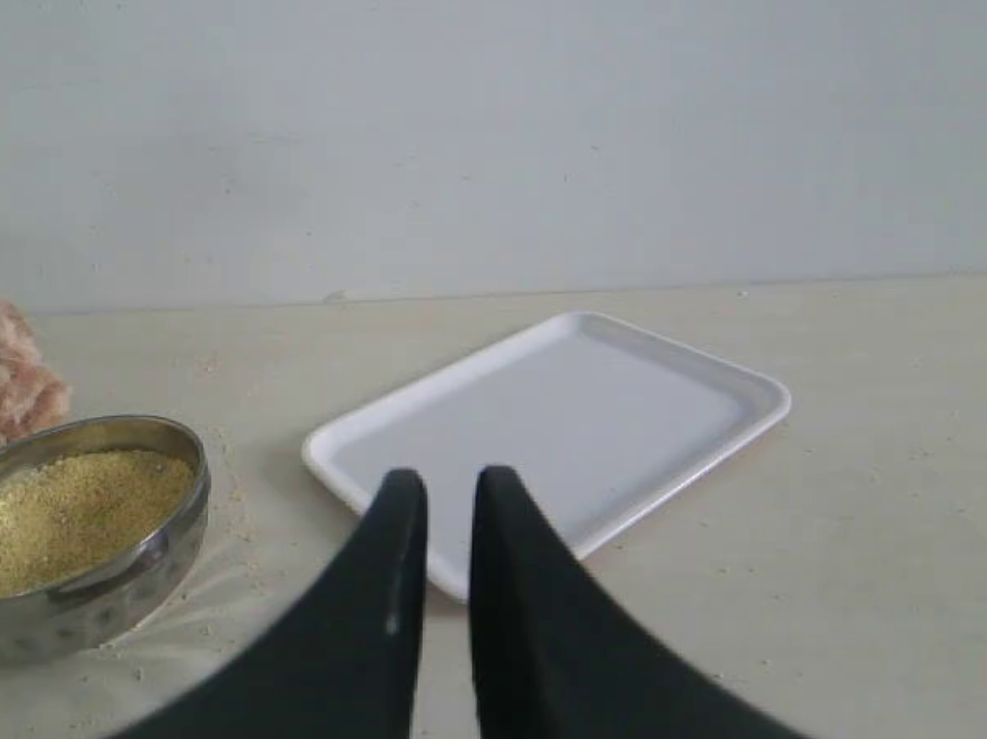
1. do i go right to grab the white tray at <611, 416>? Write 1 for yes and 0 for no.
1
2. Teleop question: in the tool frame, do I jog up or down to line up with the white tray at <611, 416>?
Down.
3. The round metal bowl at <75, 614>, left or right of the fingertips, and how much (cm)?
15.7cm left.
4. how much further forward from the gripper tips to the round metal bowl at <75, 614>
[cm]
17.9cm.
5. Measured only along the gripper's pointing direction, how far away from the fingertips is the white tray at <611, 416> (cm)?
35.7cm.
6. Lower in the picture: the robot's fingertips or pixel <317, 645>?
Pixel <317, 645>.
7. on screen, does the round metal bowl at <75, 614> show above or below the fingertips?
Below.
